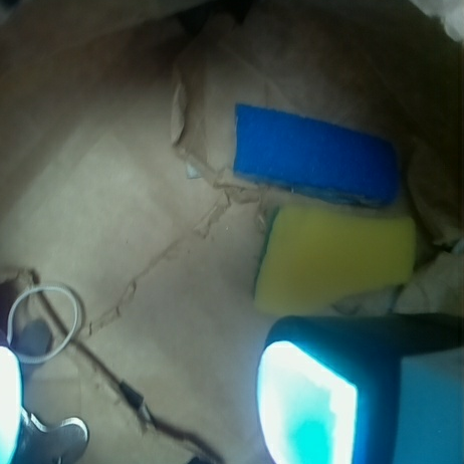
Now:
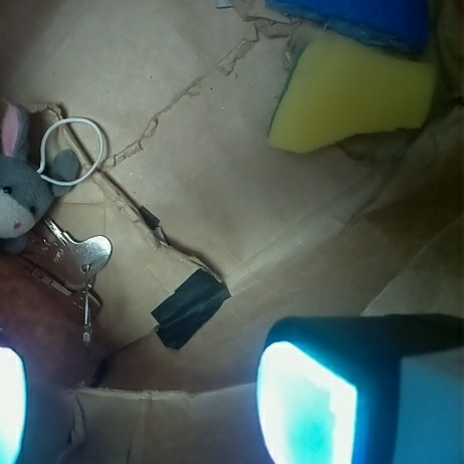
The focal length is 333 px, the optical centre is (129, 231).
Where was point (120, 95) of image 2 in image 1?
[95, 261]
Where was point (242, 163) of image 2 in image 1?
[229, 326]
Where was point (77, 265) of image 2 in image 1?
[47, 458]
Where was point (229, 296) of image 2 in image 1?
out of view
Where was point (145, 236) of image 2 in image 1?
[128, 419]
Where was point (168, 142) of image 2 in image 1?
[148, 307]
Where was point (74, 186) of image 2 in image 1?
[45, 362]
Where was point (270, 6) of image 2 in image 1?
[238, 176]
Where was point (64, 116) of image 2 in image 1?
[36, 282]
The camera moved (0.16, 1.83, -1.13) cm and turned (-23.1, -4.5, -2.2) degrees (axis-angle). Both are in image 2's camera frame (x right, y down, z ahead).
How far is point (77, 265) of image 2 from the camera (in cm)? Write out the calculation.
Same point in image 1: (47, 458)
Lens distortion: too large to triangulate
Estimated depth ≈ 20.5 cm
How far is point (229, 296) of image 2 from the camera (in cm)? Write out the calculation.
Same point in image 1: out of view, so can't triangulate
Estimated depth ≈ 19.0 cm
